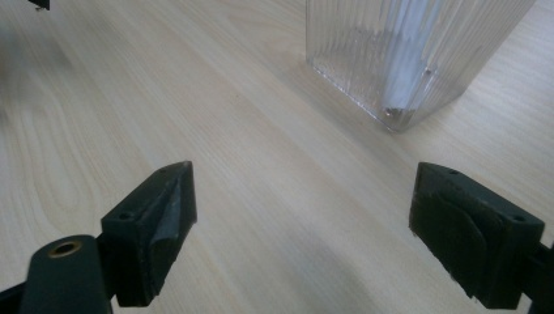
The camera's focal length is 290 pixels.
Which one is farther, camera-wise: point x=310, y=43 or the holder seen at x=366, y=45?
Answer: point x=310, y=43
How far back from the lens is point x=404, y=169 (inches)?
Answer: about 6.7 in
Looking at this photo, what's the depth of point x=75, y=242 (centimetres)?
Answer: about 6.3 cm
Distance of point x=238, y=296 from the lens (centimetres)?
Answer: about 13.4 cm
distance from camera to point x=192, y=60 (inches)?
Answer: about 9.2 in
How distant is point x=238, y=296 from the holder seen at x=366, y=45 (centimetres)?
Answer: about 15.2 cm
